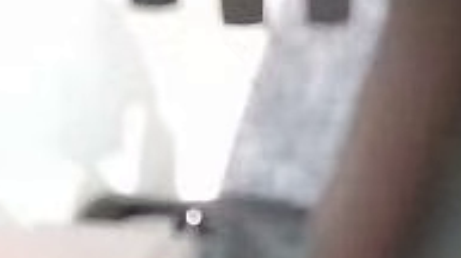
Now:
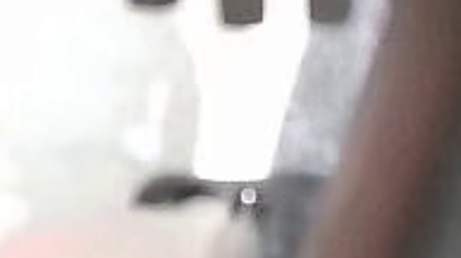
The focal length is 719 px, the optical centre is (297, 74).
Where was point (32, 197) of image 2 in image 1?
out of view
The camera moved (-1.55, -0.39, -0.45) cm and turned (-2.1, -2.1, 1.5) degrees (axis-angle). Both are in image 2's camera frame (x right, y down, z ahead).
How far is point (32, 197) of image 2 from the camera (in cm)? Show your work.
In image 1: out of view, so can't triangulate
Depth by eye ≈ 51.2 cm
